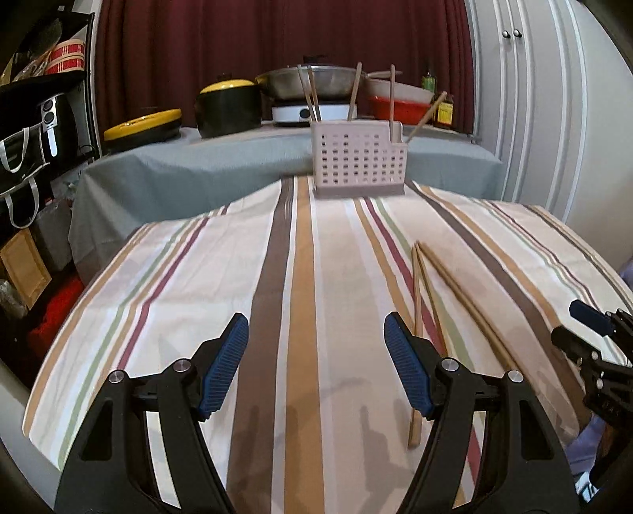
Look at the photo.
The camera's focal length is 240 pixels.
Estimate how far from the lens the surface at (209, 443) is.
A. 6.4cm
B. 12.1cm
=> B.
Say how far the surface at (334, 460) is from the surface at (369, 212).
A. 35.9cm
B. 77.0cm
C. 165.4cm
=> A.
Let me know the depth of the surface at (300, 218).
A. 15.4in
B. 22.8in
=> A.
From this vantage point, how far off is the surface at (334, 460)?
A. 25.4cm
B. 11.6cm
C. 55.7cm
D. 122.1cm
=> B.
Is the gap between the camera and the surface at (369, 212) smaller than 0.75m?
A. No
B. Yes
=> B.
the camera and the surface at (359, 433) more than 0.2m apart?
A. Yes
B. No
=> B.
